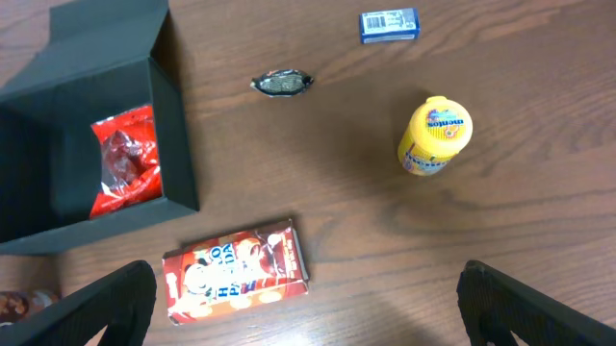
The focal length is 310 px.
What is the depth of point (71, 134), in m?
0.431
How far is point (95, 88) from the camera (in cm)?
39.0
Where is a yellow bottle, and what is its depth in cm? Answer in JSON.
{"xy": [439, 130], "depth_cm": 29.0}
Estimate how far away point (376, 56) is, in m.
0.429
